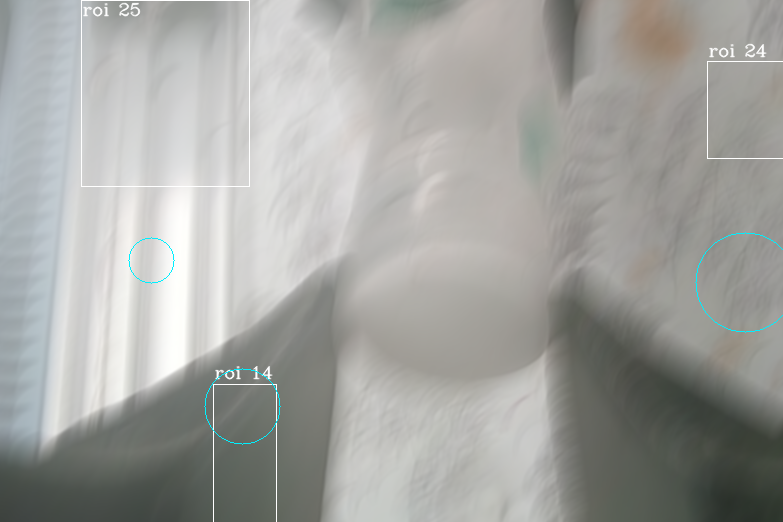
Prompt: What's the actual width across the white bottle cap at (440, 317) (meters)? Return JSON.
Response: {"answer_m": 0.04}

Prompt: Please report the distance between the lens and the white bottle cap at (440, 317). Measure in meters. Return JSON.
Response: {"answer_m": 0.13}

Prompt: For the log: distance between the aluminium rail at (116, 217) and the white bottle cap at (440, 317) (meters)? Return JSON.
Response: {"answer_m": 0.34}

